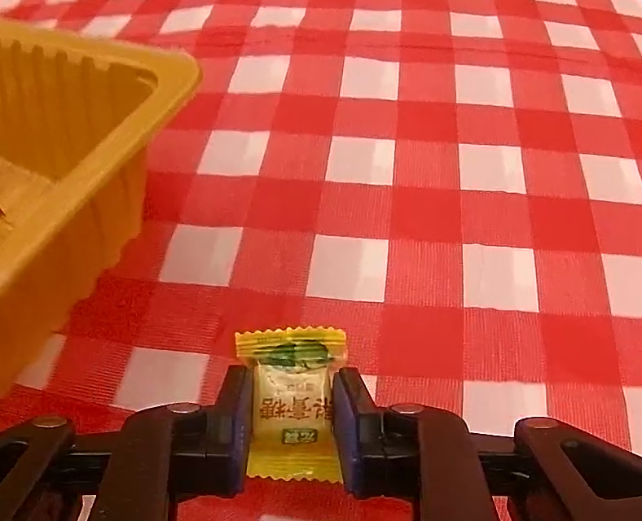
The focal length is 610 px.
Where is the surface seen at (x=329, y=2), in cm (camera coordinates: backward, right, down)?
(-33.1, 0.6, -15.0)

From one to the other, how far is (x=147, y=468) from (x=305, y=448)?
0.062 meters

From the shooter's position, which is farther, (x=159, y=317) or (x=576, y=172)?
(x=576, y=172)

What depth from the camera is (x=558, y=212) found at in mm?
227

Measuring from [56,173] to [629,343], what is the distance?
0.238 m

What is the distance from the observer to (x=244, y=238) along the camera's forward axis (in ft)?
0.743

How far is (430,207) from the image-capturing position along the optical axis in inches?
9.11

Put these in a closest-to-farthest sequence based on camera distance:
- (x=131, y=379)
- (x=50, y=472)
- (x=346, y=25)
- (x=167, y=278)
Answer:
(x=50, y=472) < (x=131, y=379) < (x=167, y=278) < (x=346, y=25)

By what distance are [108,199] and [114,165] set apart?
28 mm

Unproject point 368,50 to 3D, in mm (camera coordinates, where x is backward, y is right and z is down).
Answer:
(-297, 25, -107)

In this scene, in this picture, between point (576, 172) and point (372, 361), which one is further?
point (576, 172)

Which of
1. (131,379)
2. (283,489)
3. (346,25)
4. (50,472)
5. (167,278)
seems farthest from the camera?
(346,25)

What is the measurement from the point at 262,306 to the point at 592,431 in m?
0.117

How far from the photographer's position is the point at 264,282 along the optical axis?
0.214 meters

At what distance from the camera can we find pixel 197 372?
0.192 metres

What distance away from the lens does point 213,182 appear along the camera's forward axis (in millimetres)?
246

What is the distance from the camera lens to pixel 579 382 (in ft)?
0.598

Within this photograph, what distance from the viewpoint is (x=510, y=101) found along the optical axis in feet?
0.881

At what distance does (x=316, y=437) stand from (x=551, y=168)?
0.165 m

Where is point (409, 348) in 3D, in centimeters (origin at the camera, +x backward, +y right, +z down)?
(-19.5, 2.9, 2.9)

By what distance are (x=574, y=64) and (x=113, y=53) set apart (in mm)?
225

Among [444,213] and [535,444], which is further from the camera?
[444,213]

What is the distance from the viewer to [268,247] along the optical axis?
0.734 feet
